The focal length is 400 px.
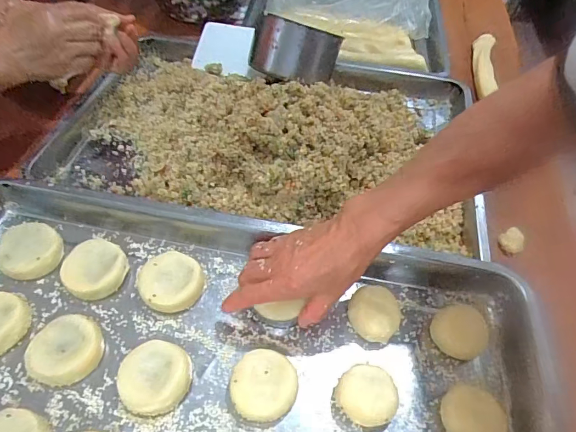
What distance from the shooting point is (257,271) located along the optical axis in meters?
0.374

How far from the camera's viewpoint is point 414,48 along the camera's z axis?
2.701ft

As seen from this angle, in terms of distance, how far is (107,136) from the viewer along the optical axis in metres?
0.615

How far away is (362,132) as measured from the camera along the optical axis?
0.554 m

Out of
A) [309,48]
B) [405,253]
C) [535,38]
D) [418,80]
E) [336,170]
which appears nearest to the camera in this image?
[405,253]

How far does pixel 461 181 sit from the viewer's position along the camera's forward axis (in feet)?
1.009

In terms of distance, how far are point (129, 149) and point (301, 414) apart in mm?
452

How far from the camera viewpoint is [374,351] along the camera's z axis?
0.394 metres

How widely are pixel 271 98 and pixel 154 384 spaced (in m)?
0.365

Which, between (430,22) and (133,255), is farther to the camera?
(430,22)

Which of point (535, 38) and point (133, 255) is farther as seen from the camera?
point (535, 38)

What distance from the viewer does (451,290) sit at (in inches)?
17.07

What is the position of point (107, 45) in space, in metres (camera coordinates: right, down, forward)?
(-0.240, -0.226, 0.536)

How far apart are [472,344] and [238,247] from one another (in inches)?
10.15

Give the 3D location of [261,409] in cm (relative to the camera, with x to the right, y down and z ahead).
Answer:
(-2.2, 16.5, 34.3)

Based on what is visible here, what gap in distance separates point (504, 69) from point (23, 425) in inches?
40.47

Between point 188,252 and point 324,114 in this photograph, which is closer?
point 188,252

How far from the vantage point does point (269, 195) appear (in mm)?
520

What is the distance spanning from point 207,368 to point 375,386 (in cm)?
15.3

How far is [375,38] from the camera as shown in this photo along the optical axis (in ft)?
2.643

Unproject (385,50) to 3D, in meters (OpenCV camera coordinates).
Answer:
(0.193, -0.327, 0.796)

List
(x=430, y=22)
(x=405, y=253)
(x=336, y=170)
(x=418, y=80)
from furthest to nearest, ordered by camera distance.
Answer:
(x=430, y=22) → (x=418, y=80) → (x=336, y=170) → (x=405, y=253)

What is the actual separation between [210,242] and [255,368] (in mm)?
147
